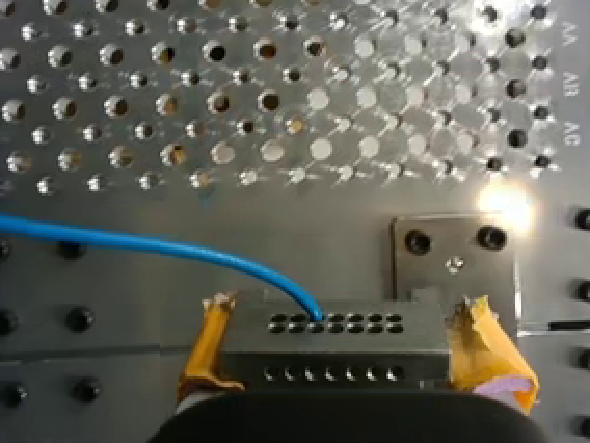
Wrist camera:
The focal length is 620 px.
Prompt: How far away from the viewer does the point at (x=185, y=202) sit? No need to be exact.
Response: 26 centimeters.

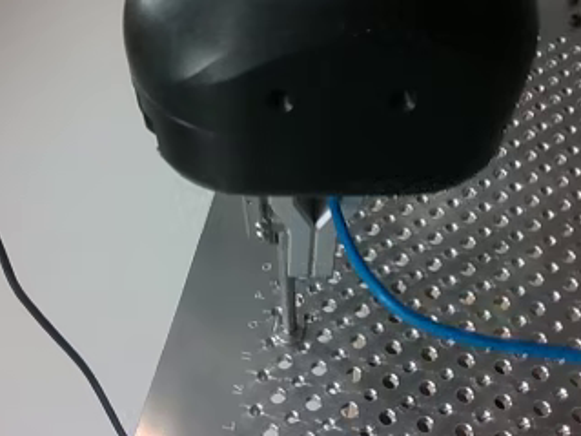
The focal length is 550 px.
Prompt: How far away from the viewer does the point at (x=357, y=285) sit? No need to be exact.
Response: 34 centimeters.

